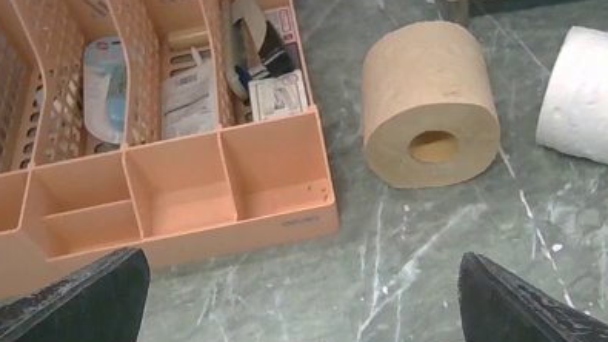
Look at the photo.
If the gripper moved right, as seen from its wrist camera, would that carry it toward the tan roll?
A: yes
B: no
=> A
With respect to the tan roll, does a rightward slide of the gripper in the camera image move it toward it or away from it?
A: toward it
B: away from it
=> A
